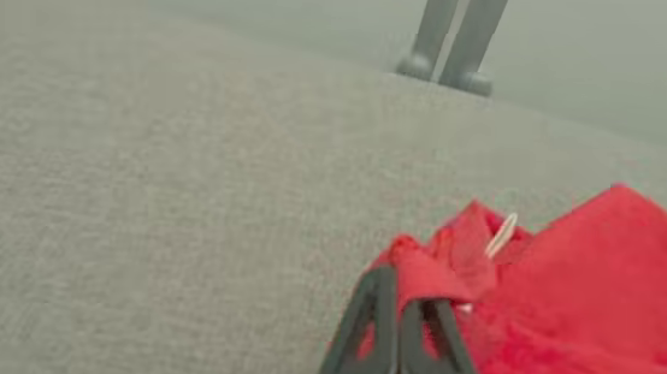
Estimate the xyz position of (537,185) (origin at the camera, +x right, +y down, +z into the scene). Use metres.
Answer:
(0.107, -0.001, 0.301)

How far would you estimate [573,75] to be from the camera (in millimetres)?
664

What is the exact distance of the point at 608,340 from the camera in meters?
0.18

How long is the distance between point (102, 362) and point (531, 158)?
0.24m

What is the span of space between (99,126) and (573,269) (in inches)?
8.18

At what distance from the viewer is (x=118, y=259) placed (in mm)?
217

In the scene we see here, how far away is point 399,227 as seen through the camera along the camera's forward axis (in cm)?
25.6

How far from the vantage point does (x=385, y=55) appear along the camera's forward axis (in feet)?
2.18

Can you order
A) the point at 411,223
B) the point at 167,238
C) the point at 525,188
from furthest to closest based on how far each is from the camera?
the point at 525,188 > the point at 411,223 > the point at 167,238

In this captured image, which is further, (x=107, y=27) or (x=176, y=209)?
(x=107, y=27)

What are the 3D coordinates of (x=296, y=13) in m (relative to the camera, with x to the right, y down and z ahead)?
(-0.037, -0.180, 0.642)

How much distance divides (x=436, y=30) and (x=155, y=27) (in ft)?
1.21

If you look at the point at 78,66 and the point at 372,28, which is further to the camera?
the point at 372,28

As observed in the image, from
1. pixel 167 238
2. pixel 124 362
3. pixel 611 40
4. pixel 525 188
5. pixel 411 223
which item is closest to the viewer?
pixel 124 362

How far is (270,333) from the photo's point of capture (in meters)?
0.20

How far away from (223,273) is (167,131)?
8.7 cm

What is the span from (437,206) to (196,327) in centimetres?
12.4

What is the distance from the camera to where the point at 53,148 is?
0.26 metres

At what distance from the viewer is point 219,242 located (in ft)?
0.76

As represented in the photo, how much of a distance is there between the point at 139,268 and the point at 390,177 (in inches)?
4.86

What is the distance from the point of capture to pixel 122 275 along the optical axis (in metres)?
0.21

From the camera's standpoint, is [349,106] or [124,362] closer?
[124,362]

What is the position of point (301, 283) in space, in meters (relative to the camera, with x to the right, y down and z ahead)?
(-0.012, 0.037, 0.223)
